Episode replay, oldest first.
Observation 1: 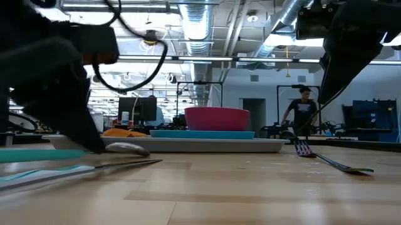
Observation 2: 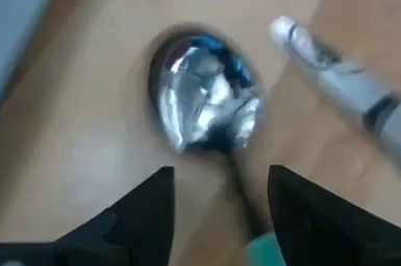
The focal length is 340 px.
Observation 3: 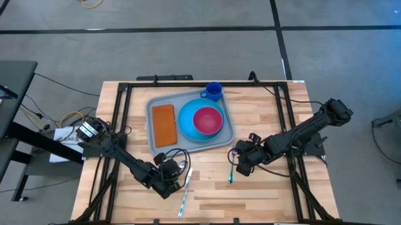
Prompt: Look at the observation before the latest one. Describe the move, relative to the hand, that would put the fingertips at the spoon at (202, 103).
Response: 0.3 inches left; 0.8 inches up; 0.8 inches forward

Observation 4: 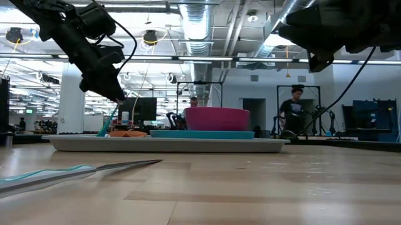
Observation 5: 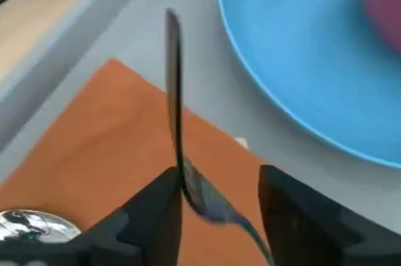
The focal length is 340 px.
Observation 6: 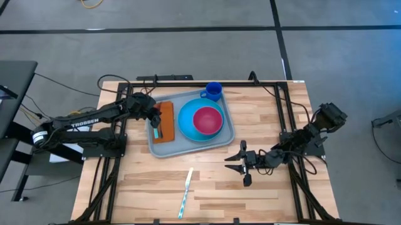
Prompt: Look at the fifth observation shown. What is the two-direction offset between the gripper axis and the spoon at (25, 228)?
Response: 4.3 inches left; 2.8 inches down

